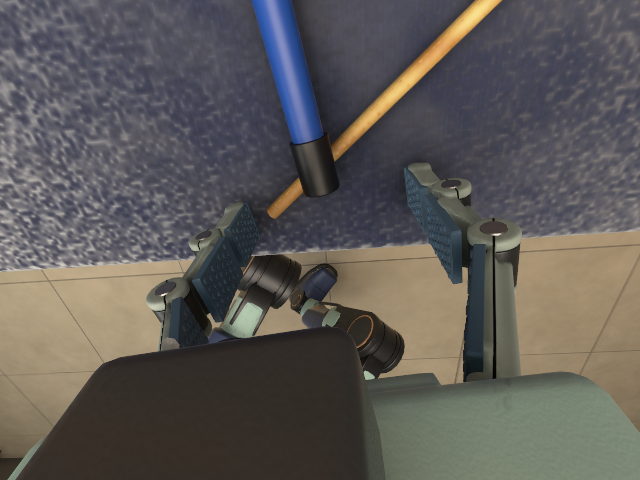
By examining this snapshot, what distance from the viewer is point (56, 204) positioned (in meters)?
0.19

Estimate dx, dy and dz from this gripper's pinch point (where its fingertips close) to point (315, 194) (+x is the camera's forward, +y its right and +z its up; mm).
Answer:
(-10, -6, 10)

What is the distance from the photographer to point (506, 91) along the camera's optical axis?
6.03 inches

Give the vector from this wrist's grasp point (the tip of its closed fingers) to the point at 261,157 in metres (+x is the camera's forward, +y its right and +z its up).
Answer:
(0.002, -0.036, 0.032)

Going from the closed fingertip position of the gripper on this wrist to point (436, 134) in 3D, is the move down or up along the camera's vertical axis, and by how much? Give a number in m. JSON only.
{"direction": "up", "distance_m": 0.042}

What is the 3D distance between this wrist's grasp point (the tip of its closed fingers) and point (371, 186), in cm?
3.2

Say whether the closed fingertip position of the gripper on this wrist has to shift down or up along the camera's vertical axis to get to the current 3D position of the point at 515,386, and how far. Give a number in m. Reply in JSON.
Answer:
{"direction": "down", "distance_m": 0.034}

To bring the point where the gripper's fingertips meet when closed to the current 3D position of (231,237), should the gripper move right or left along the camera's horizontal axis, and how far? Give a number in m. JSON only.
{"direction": "left", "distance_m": 0.049}

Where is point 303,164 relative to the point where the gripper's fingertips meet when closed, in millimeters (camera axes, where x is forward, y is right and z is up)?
(-17, -12, 24)

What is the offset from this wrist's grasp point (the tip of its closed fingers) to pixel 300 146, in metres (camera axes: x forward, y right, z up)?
(-0.021, -0.013, 0.031)

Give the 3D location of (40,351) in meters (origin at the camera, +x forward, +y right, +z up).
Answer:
(1.339, -1.179, -0.470)

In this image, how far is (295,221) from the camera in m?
0.19

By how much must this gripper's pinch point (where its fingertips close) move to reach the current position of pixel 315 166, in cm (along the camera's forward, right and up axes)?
(-1.7, -0.6, 2.3)

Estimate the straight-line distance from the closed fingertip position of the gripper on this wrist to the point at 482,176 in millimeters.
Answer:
89

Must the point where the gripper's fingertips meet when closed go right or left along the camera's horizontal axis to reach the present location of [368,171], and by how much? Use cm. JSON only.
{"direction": "right", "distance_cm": 2.3}

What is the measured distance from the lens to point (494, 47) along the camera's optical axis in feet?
0.47

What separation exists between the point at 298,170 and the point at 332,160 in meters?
0.02

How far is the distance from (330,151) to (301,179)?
0.02 meters

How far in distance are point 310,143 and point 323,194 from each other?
0.03 meters

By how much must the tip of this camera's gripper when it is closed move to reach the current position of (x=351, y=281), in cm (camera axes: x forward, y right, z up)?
(92.8, 10.5, -15.7)
